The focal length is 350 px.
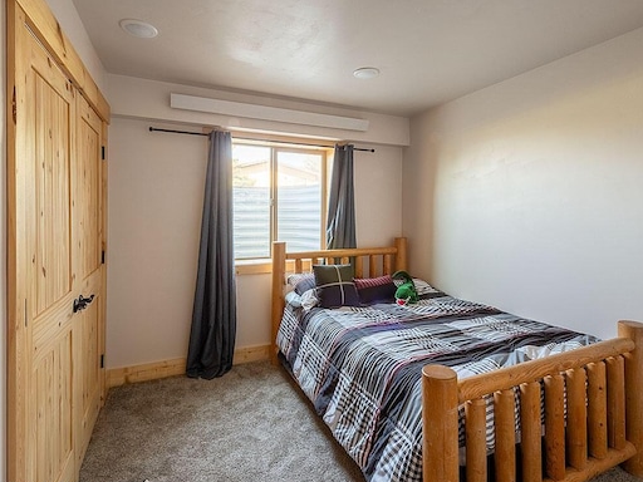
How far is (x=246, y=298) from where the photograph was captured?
3.25 metres

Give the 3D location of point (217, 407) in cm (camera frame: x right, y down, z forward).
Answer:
(-73, 117, 249)

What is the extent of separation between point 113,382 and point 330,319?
5.89 ft

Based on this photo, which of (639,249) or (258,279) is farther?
(258,279)

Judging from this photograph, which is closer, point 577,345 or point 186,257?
point 577,345

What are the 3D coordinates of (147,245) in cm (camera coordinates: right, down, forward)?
(-140, 4, 287)

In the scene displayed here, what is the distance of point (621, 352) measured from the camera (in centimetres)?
176

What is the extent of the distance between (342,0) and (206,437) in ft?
8.27

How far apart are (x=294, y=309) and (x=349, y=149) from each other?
5.32ft

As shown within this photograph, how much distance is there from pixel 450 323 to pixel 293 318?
125 centimetres

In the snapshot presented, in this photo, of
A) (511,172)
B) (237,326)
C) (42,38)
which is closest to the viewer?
(42,38)

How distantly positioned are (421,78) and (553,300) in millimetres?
1831

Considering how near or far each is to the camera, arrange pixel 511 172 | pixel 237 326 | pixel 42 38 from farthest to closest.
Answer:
pixel 237 326 → pixel 511 172 → pixel 42 38

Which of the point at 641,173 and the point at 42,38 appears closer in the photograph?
the point at 42,38

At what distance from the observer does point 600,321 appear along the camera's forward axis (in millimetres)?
2109

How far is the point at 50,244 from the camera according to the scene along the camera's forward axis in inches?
58.2

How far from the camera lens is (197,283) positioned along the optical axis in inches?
115

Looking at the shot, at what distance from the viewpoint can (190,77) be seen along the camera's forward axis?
2.69 meters

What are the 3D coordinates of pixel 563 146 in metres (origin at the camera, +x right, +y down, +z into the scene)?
(1.57, -0.61, 2.30)

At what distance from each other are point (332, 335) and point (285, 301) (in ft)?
2.98

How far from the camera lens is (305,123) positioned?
3.17m

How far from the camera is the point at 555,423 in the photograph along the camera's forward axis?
1.55 meters

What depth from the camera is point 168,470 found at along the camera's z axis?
187cm
